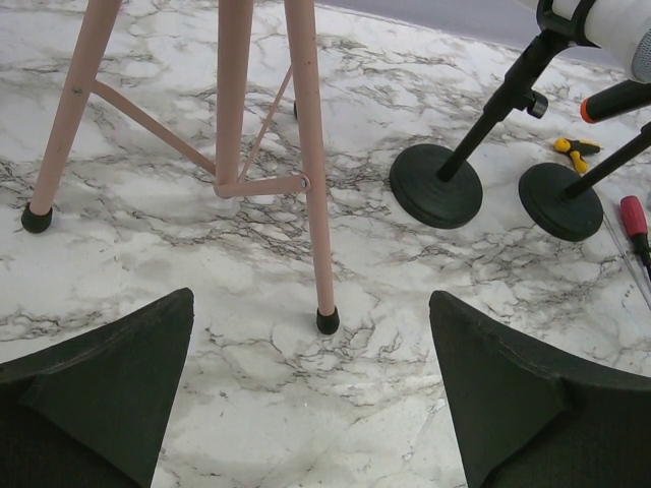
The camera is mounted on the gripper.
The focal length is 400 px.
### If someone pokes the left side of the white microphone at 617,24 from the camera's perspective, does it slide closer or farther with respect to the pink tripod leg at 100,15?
Farther.

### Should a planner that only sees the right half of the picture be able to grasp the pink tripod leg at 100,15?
No.

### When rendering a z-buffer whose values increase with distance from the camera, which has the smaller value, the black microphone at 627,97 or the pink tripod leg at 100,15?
The pink tripod leg.

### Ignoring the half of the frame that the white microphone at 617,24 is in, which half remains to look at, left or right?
Left.

